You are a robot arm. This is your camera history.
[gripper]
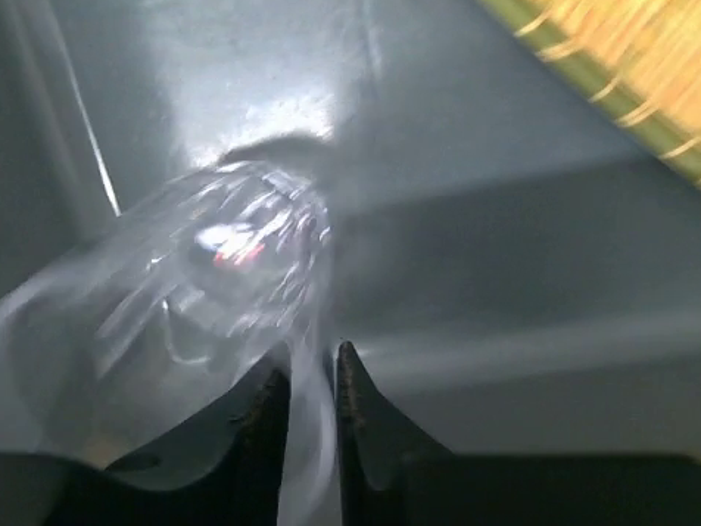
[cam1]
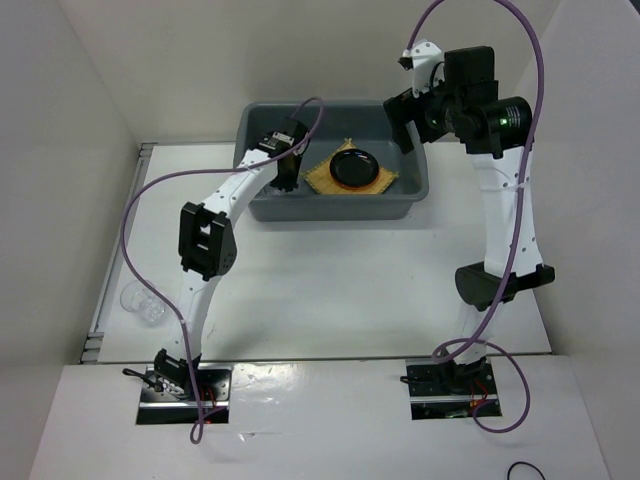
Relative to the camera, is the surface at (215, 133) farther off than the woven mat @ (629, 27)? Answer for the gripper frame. Yes
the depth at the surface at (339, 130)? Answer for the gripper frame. 21.1 cm
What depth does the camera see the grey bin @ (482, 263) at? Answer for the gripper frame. 22.1 cm
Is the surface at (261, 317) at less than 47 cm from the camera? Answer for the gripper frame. Yes
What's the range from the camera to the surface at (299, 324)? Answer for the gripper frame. 23.0 cm
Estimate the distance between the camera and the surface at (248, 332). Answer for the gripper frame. 22.8 cm
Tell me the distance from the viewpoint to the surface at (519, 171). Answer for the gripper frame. 20.8 cm
